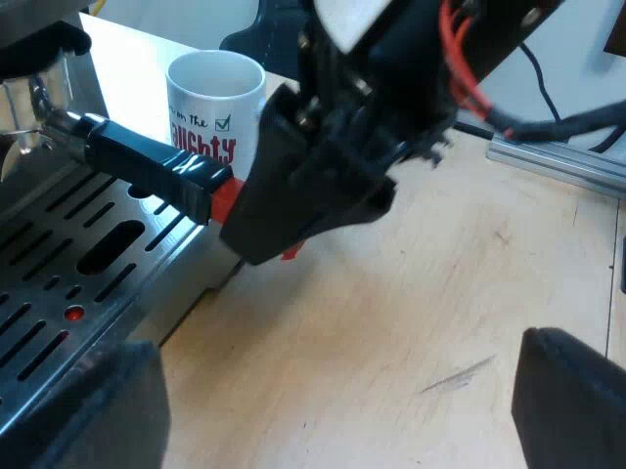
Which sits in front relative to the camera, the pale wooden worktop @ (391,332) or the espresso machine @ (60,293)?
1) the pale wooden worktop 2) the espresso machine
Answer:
2
